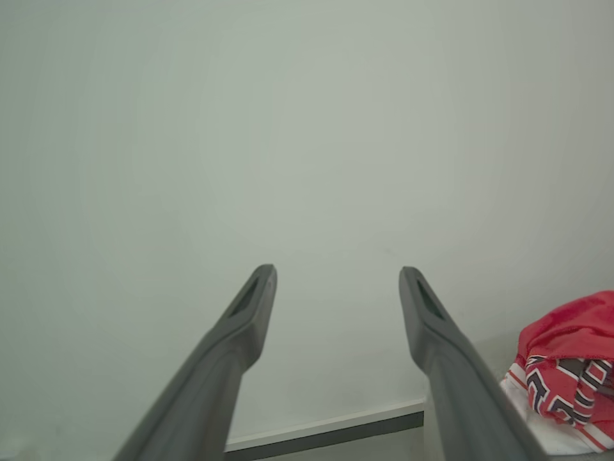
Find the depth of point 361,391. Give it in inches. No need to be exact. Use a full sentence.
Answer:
Seen from the camera, point 361,391 lies at a depth of 27 inches.
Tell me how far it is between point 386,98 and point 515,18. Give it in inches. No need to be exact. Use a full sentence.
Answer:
Going straight from point 386,98 to point 515,18 covers 10 inches.
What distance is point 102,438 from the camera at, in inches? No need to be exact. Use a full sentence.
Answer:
Relative to the camera, point 102,438 sits at a depth of 30 inches.
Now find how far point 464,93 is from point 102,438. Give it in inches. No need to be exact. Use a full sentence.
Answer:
Point 102,438 and point 464,93 are 44 inches apart.
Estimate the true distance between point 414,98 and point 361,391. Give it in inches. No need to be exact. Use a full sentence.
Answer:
Point 414,98 and point 361,391 are 24 inches apart.
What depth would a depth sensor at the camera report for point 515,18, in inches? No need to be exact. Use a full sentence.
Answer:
From where the picture was taken, point 515,18 is about 20 inches away.
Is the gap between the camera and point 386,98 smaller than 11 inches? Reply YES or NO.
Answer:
NO.
